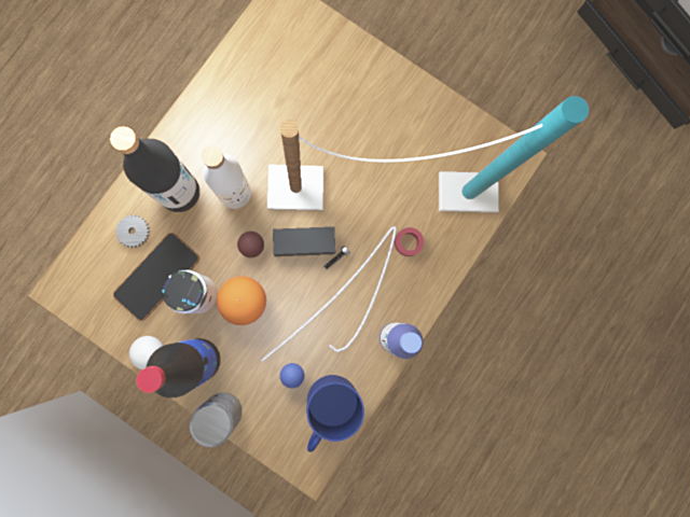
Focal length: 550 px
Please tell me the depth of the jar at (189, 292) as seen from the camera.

~84.6 cm

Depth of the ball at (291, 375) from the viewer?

~92.5 cm

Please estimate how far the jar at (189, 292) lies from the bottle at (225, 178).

~18.4 cm

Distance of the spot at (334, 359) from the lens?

~97.5 cm

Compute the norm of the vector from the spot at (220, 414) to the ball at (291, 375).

~14.0 cm

